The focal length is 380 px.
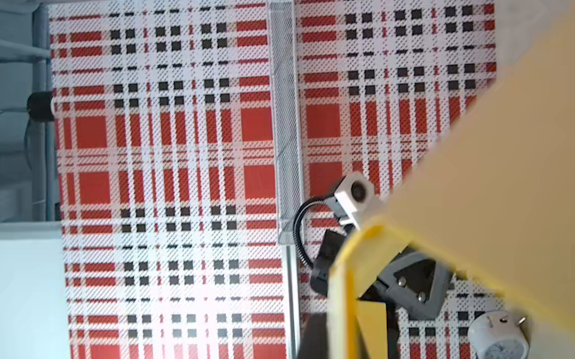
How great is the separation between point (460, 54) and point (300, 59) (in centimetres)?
32.8

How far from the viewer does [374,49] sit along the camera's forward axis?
29.02 inches

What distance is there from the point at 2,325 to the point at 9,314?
3.2cm

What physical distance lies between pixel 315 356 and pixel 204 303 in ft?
2.785

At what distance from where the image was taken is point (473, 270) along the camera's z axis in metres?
0.073

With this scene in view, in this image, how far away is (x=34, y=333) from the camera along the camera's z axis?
1.005 m

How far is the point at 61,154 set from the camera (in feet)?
2.927

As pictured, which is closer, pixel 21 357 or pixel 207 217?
pixel 207 217

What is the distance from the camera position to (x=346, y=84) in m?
0.758

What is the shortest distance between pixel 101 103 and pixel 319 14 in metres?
0.512

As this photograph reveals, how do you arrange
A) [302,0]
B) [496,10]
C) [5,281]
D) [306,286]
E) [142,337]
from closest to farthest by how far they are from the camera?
[496,10] → [302,0] → [306,286] → [142,337] → [5,281]

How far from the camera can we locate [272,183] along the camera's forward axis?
81.5 centimetres

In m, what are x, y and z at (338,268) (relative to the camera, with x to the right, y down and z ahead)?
(0.013, 0.019, 0.094)

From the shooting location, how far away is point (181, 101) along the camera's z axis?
827 mm

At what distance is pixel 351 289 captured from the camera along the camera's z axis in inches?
3.65

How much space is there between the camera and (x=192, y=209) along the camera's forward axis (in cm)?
85.8

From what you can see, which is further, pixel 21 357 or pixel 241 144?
pixel 21 357

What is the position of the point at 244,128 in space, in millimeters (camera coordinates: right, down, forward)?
(-88, -106, 810)

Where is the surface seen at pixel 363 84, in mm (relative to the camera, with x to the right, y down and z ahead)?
(160, -187, 752)

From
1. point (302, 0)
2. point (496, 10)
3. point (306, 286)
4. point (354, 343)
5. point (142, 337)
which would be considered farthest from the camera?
point (142, 337)

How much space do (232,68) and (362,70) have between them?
276mm

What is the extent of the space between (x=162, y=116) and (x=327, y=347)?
0.822 meters

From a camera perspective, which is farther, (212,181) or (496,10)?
(212,181)
